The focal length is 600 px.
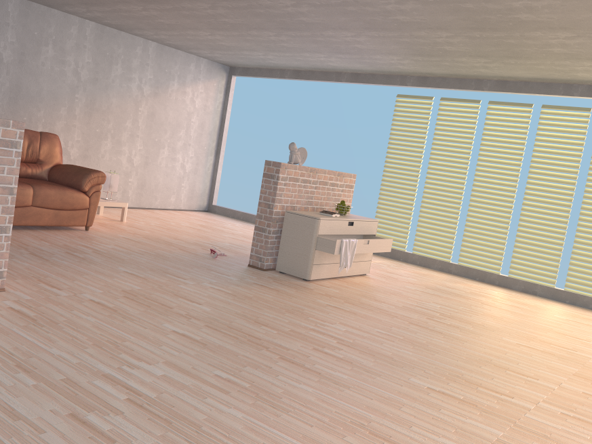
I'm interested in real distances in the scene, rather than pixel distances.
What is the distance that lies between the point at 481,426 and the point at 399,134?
5771 mm

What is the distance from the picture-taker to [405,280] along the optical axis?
6599mm

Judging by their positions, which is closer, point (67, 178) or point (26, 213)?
point (26, 213)

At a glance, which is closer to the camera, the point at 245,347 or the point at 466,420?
the point at 466,420

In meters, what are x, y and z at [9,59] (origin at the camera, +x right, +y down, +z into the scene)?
(-3.42, -1.94, 7.08)

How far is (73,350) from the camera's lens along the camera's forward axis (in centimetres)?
294

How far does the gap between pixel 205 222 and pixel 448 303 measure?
415cm

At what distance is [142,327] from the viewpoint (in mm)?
3486

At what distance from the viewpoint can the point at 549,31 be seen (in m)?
4.92

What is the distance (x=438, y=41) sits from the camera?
5.86 m

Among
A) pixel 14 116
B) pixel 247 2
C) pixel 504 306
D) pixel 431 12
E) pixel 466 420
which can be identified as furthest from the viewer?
pixel 14 116

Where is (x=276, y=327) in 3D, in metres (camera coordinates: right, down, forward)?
(-0.13, 0.69, 3.94)

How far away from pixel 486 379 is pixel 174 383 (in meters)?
1.90

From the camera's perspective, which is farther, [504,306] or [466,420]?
[504,306]

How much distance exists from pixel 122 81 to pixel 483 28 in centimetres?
520

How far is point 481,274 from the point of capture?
7.47 meters

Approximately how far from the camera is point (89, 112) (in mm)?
8075

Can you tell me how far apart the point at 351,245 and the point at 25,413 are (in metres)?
3.82

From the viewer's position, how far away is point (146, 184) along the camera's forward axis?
9.10 m

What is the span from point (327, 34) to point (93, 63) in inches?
136

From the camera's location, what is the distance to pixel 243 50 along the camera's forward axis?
323 inches

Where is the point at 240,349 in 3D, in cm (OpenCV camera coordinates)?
(-31, 72, 339)

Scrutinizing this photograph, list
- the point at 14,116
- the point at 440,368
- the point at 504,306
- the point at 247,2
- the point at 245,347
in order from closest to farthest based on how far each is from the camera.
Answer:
the point at 245,347, the point at 440,368, the point at 247,2, the point at 504,306, the point at 14,116
